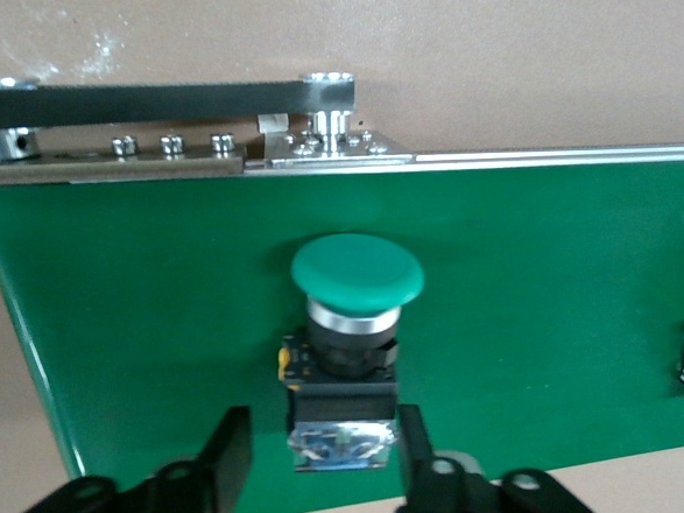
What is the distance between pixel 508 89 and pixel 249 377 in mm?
173

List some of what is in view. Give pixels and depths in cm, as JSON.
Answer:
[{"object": "dark-green belt", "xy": [536, 275], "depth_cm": 16.8}]

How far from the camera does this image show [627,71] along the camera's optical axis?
21.8cm

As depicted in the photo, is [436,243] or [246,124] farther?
[246,124]

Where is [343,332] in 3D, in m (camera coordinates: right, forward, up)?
(0.000, 0.140, -0.024)

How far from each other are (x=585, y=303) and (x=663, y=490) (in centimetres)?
31.1

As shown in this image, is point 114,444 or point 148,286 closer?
point 148,286

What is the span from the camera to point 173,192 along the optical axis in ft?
0.45

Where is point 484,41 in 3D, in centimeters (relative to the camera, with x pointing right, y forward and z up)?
(6.4, 20.1, 9.7)

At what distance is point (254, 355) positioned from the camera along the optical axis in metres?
0.16

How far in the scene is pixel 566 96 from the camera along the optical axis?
0.22 metres

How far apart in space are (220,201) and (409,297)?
2.56 inches

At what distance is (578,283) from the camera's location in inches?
6.80

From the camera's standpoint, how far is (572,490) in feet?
1.13

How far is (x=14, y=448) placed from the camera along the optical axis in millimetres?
240

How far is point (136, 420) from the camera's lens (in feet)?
0.54

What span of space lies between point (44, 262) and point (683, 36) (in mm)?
291

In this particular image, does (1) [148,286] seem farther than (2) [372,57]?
No
